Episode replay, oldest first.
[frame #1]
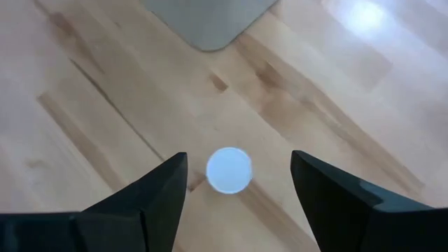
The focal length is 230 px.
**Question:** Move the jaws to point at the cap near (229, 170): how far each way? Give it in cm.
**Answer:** left by 0.7, down by 1.4

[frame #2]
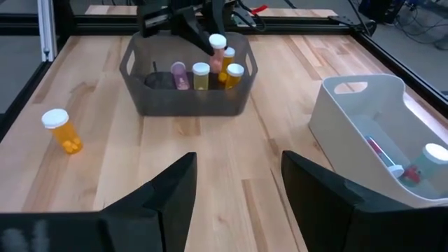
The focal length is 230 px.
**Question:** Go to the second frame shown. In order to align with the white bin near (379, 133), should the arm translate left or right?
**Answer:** right

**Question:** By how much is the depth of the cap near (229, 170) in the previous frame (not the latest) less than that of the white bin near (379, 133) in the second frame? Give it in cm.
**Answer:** 23.7

